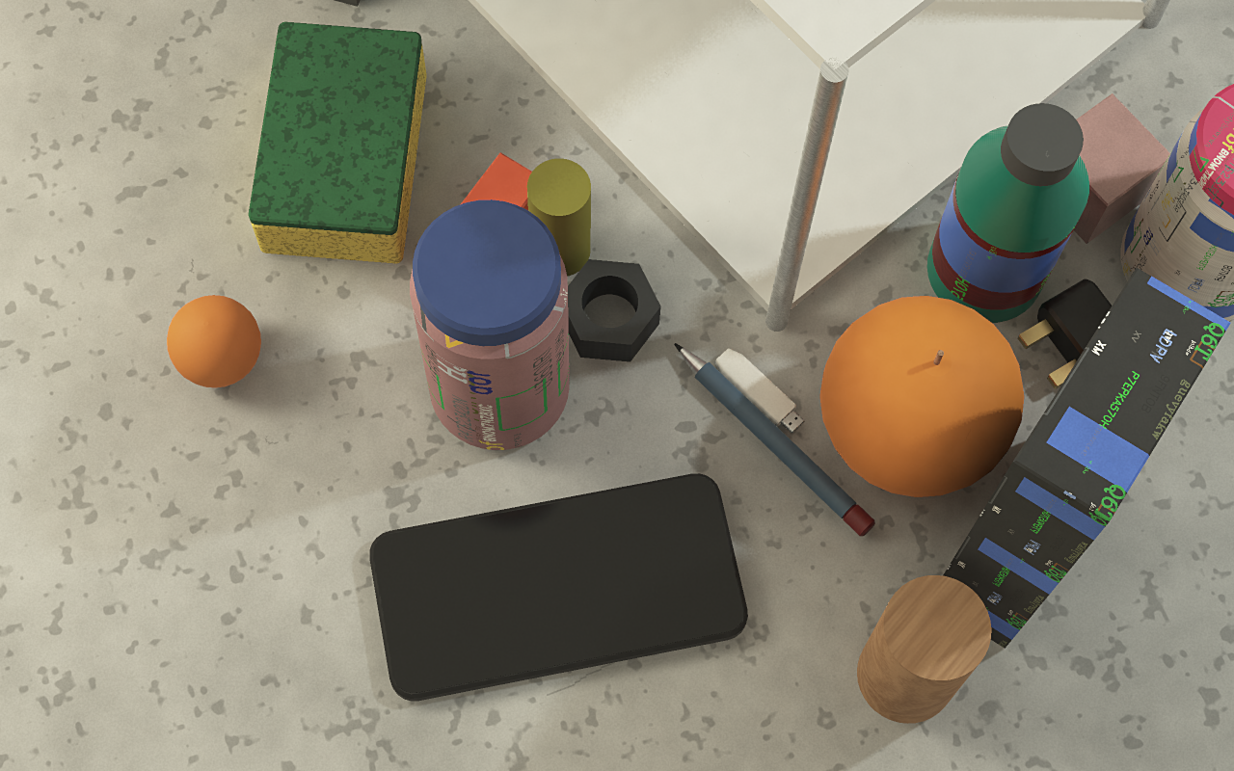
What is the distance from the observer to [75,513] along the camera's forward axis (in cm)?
86.1

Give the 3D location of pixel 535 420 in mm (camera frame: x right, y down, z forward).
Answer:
(-34, 15, 848)

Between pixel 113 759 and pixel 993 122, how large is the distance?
0.48 m

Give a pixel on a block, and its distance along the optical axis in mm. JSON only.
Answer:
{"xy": [1115, 165], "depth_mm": 884}

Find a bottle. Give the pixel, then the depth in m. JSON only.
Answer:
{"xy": [1010, 213], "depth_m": 0.811}

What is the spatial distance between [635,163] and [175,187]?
0.21 metres

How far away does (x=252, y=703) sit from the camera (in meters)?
0.83

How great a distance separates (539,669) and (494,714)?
27 millimetres

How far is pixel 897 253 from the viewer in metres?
0.91

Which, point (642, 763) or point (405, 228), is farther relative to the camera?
point (405, 228)

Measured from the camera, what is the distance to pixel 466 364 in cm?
77.8

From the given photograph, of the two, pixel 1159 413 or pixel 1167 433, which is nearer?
pixel 1159 413

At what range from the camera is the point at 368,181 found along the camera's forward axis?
87.9 cm

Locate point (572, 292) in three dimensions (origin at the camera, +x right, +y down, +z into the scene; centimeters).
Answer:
(-2.0, -4.0, 87.9)

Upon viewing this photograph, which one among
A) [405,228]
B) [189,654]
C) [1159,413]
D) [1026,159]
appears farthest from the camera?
[405,228]

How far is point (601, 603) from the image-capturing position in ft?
2.76

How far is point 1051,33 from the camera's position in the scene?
0.94 meters

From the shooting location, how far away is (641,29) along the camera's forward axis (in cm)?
94.1

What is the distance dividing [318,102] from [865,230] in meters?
0.25
